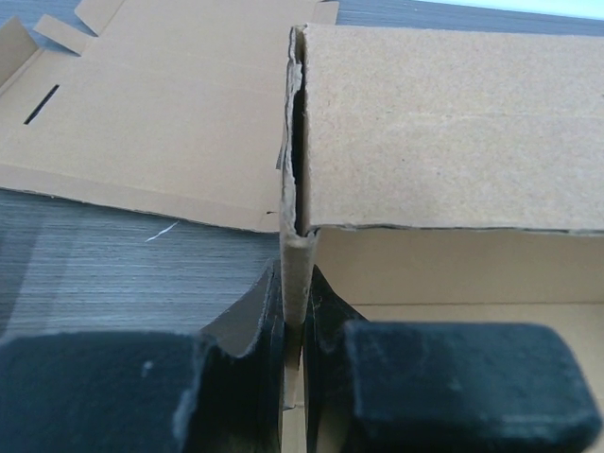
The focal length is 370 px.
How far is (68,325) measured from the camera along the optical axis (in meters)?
0.215

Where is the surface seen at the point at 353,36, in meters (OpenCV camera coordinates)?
(0.013, -0.048, 0.093)

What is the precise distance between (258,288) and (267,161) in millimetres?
187

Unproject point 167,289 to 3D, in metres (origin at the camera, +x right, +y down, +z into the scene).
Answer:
(-0.084, 0.040, 0.233)

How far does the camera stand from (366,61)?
0.291ft

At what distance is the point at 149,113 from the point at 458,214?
0.952ft

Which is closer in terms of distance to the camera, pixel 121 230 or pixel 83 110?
pixel 121 230

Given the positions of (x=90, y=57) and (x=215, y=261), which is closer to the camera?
(x=215, y=261)

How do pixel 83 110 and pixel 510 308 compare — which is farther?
pixel 83 110

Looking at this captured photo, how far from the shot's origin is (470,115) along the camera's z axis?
8.2 cm

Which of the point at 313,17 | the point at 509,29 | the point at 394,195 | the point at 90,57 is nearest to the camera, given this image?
the point at 394,195

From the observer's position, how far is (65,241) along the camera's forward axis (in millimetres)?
241

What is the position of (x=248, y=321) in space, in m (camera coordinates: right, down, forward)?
(-0.013, 0.022, 0.088)

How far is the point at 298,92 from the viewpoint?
0.288ft

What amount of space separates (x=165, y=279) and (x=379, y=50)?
195 millimetres

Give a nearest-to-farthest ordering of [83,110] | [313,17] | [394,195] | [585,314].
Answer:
[394,195]
[585,314]
[83,110]
[313,17]

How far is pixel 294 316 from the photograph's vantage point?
9.4 centimetres

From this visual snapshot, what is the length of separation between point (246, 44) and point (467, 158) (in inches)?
13.28

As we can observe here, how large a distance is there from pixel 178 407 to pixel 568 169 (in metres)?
0.085

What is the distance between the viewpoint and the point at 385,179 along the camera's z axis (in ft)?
0.241

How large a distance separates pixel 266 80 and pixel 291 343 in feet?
0.936

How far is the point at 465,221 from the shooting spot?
2.74 inches

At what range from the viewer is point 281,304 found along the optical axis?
0.100 metres
